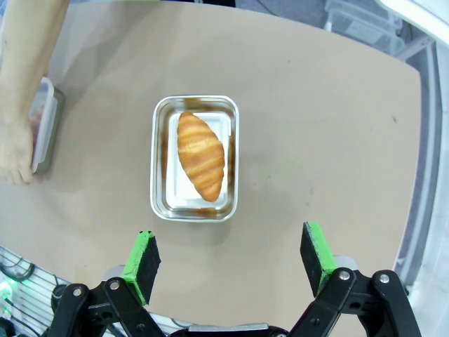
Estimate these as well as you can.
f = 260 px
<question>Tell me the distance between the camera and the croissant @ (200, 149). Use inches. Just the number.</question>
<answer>14.4</answer>
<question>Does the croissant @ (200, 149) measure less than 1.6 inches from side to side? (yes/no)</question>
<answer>No.</answer>
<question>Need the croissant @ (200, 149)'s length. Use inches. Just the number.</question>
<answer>4.6</answer>
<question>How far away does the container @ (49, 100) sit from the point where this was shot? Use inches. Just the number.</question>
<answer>14.3</answer>
